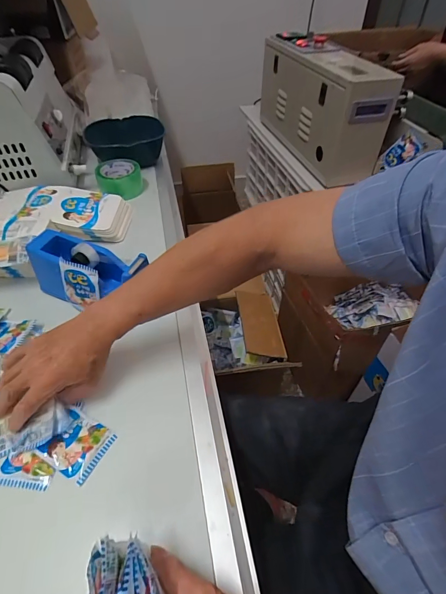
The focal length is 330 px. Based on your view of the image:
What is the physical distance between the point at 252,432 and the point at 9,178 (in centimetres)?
73.6

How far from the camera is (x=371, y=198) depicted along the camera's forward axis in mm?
273

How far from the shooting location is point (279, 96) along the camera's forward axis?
1.131 m

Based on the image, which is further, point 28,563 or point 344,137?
point 344,137

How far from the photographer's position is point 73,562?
431mm

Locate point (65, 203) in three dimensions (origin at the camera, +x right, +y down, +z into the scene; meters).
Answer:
(-0.323, -0.194, 0.684)

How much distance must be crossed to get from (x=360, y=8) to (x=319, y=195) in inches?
80.69

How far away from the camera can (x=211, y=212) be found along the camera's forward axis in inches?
56.99

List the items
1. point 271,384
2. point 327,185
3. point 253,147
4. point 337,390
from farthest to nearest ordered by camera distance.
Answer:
point 253,147, point 271,384, point 337,390, point 327,185

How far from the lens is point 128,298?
1.281 ft

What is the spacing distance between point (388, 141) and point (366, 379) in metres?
0.632

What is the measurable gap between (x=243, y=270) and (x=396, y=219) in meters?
0.164

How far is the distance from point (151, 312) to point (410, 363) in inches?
10.62

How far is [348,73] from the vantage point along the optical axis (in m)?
0.753

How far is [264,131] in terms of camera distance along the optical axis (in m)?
1.204

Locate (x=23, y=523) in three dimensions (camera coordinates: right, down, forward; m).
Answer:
(-0.265, 0.301, 0.440)

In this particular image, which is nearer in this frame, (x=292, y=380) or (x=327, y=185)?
(x=327, y=185)

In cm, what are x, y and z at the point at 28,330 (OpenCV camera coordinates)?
(-30.1, 5.2, 51.5)

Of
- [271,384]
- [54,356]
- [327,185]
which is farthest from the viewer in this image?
[271,384]

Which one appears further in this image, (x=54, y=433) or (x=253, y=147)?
(x=253, y=147)

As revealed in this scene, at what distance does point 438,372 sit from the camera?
9.72 inches

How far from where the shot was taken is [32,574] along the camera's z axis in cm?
41.0

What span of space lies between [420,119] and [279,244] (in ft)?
2.507
